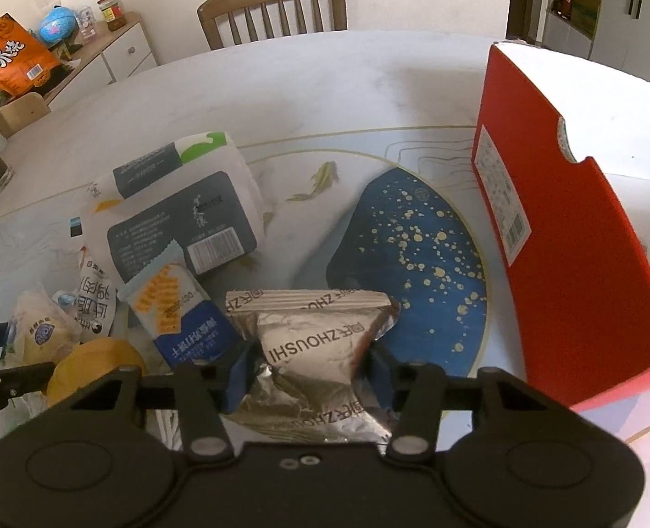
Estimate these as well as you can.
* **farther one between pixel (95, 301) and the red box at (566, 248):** pixel (95, 301)
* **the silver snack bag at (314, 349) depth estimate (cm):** 12.6
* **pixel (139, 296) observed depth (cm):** 17.5
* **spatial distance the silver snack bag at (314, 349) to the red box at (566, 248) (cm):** 12.2
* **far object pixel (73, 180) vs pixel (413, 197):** pixel (73, 180)
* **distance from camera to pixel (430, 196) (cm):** 24.4
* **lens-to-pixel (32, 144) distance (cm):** 43.2
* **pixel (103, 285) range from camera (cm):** 21.7
